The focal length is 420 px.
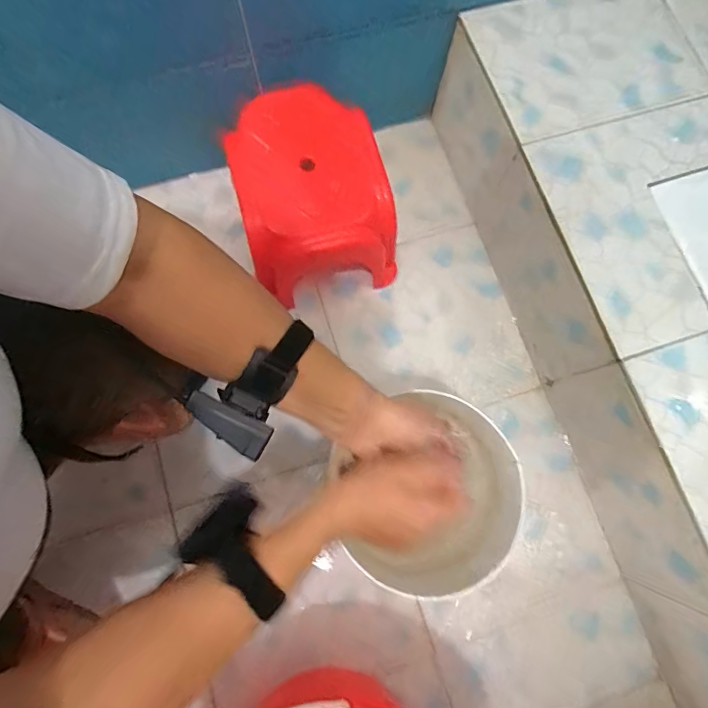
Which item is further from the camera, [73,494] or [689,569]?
[73,494]

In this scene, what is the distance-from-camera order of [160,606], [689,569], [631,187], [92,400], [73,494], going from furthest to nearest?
[73,494]
[631,187]
[689,569]
[92,400]
[160,606]

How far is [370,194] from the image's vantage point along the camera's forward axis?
22.55 inches

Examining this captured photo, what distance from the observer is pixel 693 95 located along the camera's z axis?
56.8cm

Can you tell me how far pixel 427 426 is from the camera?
1.141 feet

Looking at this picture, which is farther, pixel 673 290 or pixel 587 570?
pixel 587 570

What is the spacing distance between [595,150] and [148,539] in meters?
0.790

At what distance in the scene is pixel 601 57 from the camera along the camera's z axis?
57.7 cm

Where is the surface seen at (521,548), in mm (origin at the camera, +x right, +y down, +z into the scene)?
(247, 287, 625)

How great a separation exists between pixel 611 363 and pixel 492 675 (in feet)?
1.500

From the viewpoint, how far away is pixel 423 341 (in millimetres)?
690

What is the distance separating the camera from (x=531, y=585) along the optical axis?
0.618 meters

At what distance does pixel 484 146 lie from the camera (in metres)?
0.644

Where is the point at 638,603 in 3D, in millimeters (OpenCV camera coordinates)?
(406, 357, 605)

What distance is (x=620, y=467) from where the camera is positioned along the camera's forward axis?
549 millimetres

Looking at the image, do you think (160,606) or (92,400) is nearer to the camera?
(160,606)

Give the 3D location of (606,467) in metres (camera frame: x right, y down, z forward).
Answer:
(0.345, 0.154, 0.578)

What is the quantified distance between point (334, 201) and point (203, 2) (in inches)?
10.82

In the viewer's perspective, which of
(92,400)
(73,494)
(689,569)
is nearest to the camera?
(92,400)

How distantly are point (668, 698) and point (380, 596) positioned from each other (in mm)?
434

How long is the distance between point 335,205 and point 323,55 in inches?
8.95

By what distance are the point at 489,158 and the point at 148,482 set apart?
0.698 m

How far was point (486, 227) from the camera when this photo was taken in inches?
28.21
